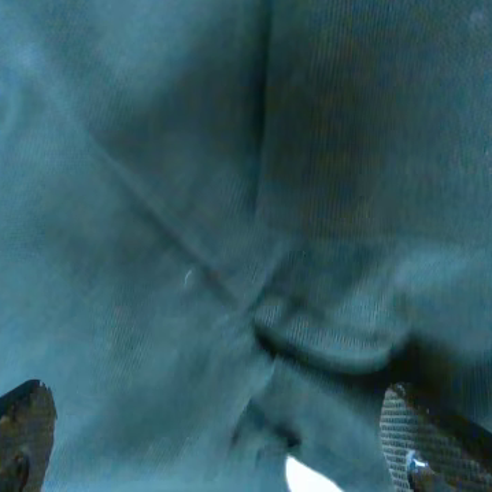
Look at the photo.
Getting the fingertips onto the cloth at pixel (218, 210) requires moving zero centimetres to the right, three centimetres up and five centimetres forward.
